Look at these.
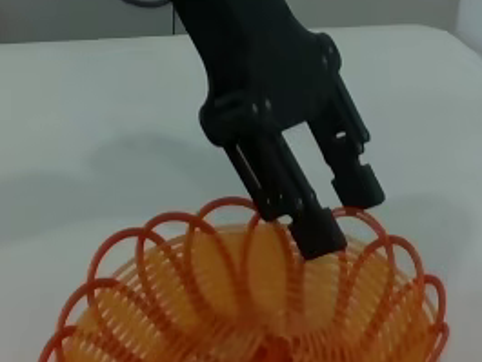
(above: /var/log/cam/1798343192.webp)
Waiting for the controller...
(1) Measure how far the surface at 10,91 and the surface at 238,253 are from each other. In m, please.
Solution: About 0.316 m.
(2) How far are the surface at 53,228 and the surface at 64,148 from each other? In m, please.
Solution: About 0.093 m.
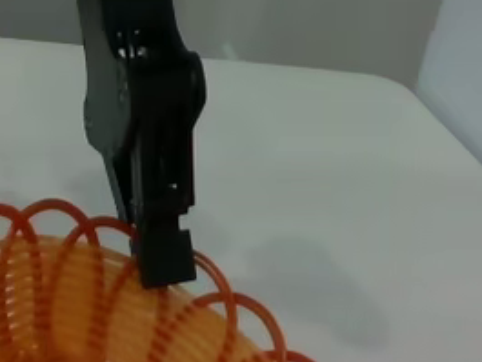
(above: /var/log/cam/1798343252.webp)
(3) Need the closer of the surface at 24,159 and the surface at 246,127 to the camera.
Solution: The surface at 24,159.
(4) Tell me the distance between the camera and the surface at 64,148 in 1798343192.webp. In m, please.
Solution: About 0.658 m.
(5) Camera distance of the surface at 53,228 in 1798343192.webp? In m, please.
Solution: About 0.577 m.
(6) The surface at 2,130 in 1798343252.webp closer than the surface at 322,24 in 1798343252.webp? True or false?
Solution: True.
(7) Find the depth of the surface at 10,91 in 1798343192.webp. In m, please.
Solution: About 0.723 m.
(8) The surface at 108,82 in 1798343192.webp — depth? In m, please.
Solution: About 0.750 m.
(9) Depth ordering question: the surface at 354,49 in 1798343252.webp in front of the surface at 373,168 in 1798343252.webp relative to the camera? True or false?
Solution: False.
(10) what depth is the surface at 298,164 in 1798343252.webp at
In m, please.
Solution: About 0.749 m.
